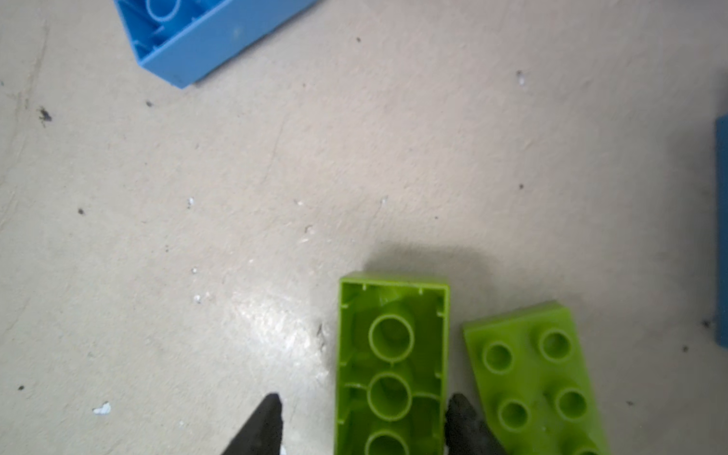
Distance of the upturned green lego at column 390, row 391 from the lens in cm? 9.8cm.
Which one is more in the foreground, the spot at column 18, row 441 or the spot at column 271, row 318? The spot at column 271, row 318.
Would the table at column 134, row 251 be more than 8.3cm from the camera in this shot? True or false? True.
Distance of the spot at column 247, row 378 from the lens in cm? 12.5cm.
Depth comparison between the spot at column 311, row 20 and the spot at column 21, row 296: which is farther? The spot at column 21, row 296.
